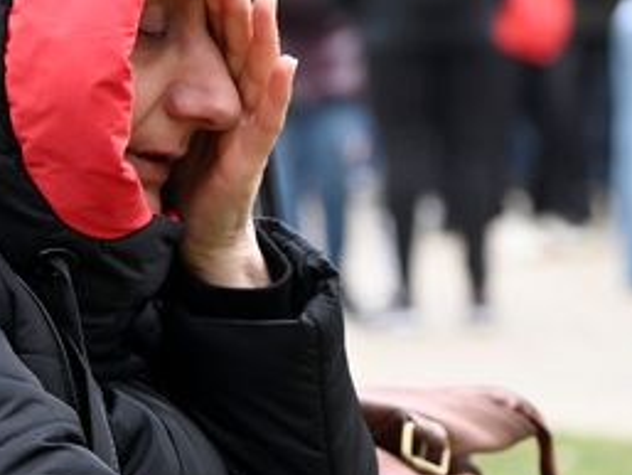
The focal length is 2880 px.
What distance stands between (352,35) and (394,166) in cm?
66

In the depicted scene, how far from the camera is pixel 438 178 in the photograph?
10156 mm

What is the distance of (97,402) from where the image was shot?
2.56 meters

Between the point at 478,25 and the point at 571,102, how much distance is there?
14.6 ft

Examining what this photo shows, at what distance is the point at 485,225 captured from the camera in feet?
33.7

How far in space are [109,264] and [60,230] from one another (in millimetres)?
159

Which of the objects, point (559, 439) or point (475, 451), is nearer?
point (475, 451)

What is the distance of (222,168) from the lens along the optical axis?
2855 mm

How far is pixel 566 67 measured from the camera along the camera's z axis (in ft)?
47.0

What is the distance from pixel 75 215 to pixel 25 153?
9cm

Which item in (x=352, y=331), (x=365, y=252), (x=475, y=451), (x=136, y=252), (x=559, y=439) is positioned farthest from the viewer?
(x=365, y=252)

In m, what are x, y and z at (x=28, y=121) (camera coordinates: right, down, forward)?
(-0.24, -0.10, 2.38)

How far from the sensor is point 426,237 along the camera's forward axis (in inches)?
571

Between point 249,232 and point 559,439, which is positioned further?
point 559,439

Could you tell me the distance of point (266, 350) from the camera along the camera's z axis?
9.26ft

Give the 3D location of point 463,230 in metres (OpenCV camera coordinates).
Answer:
(0.52, -0.03, 10.25)

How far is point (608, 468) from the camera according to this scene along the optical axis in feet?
23.8

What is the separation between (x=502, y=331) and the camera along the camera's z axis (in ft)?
34.4

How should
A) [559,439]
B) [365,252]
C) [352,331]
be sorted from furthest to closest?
1. [365,252]
2. [352,331]
3. [559,439]

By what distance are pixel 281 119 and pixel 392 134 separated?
7208 mm

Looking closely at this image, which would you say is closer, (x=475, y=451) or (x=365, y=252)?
(x=475, y=451)

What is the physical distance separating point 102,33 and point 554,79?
1211 centimetres

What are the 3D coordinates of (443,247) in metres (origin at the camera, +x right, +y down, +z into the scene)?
(0.62, 0.05, 13.86)
